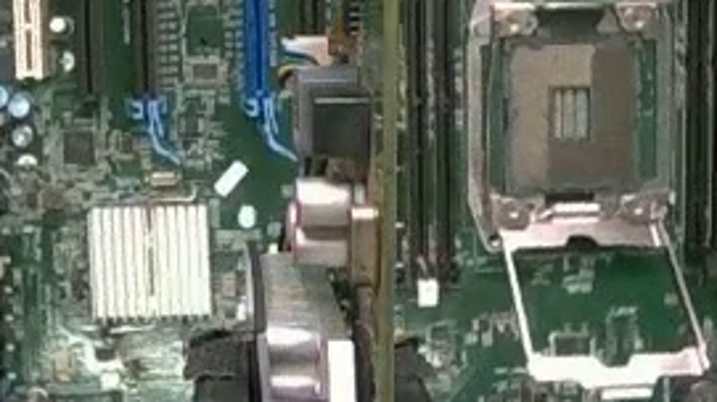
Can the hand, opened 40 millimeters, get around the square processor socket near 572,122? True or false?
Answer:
False
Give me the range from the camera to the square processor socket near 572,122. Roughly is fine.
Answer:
387 millimeters
